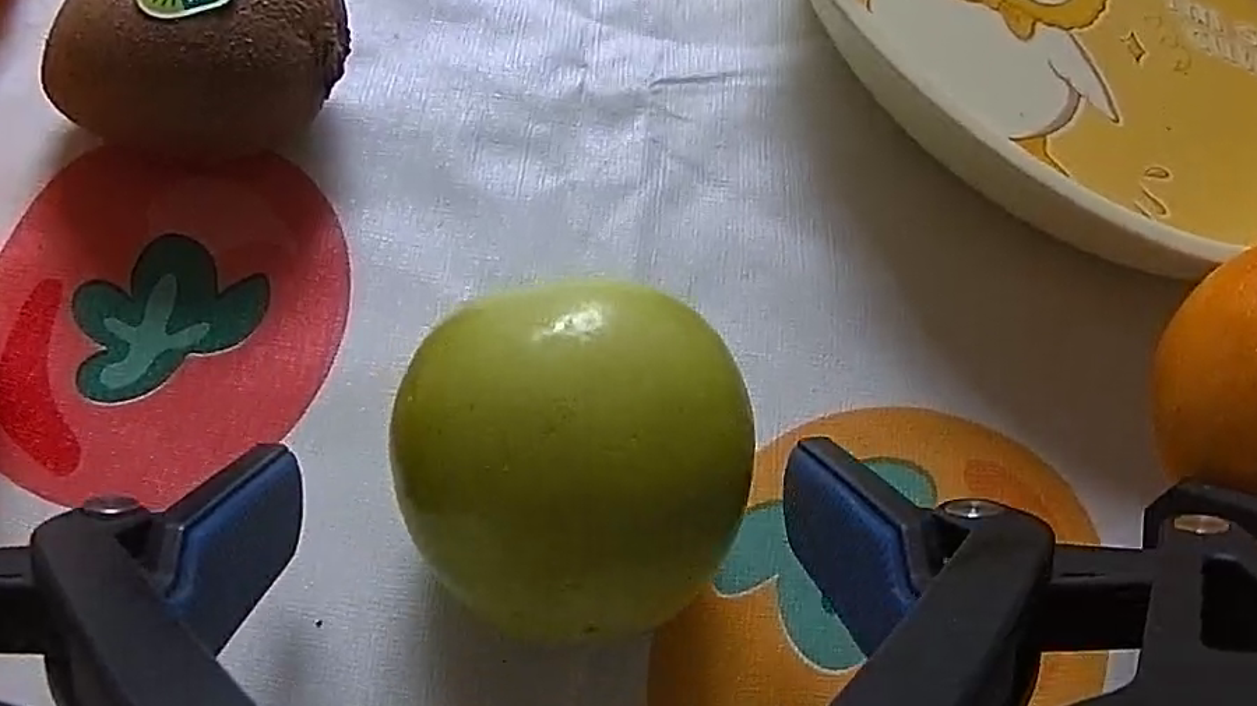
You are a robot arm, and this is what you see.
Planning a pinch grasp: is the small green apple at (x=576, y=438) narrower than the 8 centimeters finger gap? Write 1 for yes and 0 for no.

1

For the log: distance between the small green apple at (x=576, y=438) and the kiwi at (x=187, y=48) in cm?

10.8

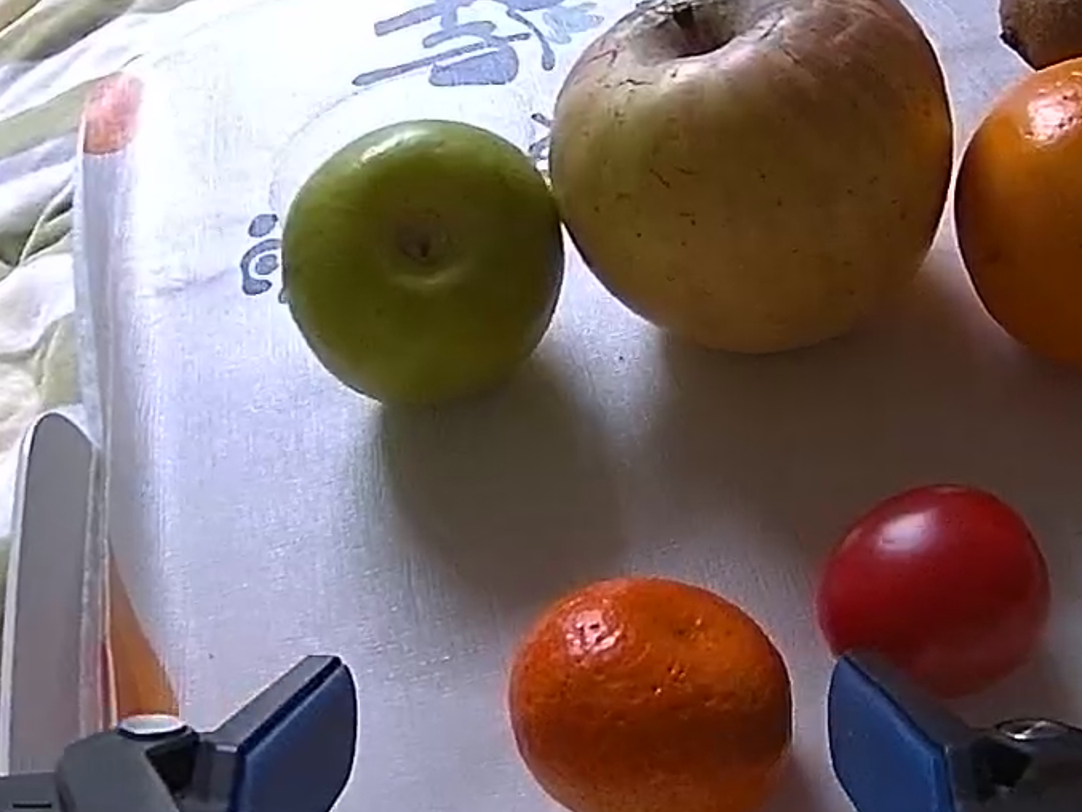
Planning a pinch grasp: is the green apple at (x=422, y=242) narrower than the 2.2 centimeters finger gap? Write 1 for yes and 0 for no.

0

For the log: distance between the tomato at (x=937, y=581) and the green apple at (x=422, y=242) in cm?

10.0

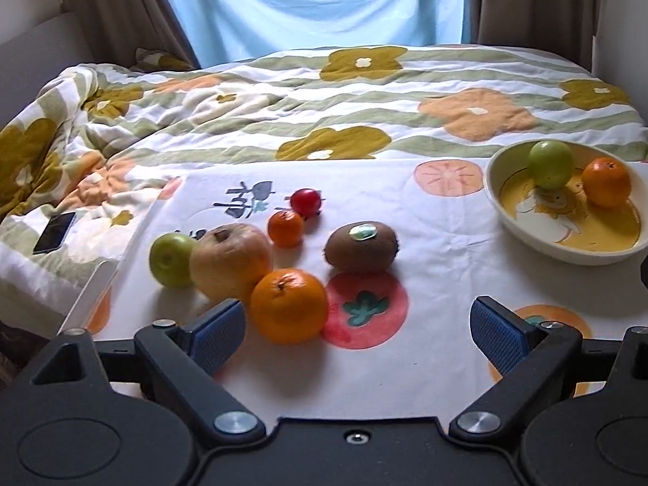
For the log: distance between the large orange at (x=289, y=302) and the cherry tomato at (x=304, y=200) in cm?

15.4

